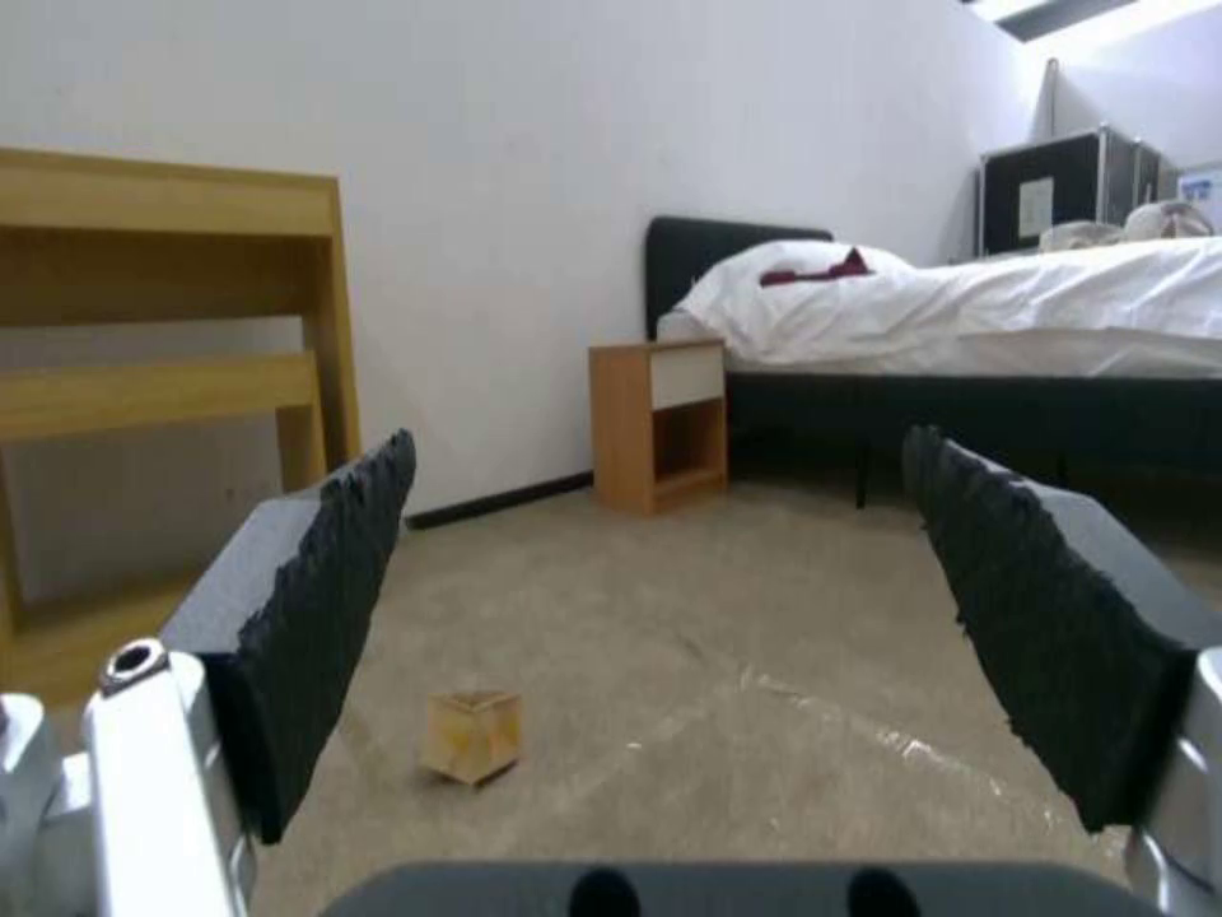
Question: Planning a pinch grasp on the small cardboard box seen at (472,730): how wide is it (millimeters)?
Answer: About 139 mm, judging by the image.

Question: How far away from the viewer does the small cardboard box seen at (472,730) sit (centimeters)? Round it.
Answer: 91 cm or so.

